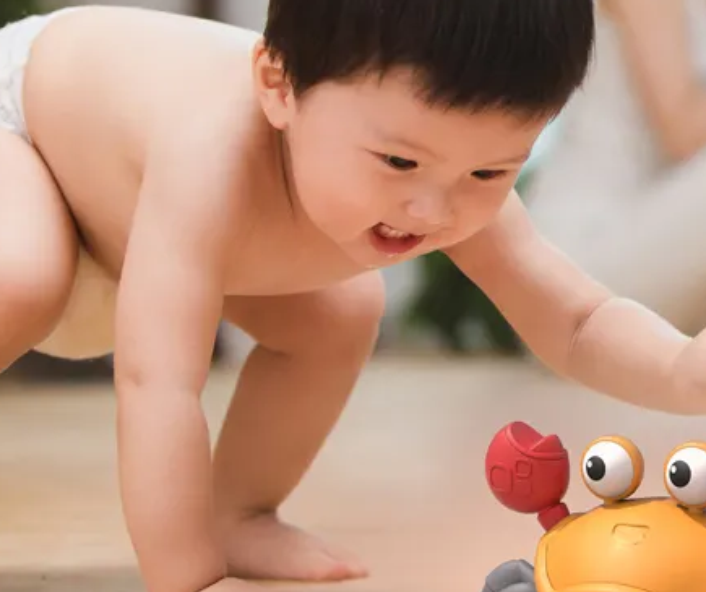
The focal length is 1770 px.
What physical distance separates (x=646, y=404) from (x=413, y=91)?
0.30 m

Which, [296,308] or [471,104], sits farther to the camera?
[296,308]

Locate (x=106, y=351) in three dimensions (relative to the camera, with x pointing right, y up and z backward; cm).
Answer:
(-19, -4, -135)

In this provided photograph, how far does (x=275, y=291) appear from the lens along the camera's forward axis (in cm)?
123

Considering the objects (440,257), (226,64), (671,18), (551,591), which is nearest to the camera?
(551,591)

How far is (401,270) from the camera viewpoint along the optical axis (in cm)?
413

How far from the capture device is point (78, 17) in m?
1.35

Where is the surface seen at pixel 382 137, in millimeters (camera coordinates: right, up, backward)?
(16, 90, -998)

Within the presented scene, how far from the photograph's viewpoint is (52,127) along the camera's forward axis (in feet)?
4.16

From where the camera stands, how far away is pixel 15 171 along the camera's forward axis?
1242 mm

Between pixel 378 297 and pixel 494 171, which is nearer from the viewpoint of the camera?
pixel 494 171

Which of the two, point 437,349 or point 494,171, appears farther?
point 437,349

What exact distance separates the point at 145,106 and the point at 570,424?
120cm

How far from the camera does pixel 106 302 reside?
1291 mm

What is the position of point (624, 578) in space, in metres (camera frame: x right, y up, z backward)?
(0.14, -0.15, -0.91)

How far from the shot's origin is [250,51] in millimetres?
1229

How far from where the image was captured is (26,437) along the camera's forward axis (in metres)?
2.22

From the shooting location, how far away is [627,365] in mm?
1149

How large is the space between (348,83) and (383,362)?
260 cm

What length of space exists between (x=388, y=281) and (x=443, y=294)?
1.02 ft

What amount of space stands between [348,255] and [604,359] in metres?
0.18

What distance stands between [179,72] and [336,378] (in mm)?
267

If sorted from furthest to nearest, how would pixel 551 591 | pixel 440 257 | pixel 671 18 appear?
pixel 440 257 → pixel 671 18 → pixel 551 591
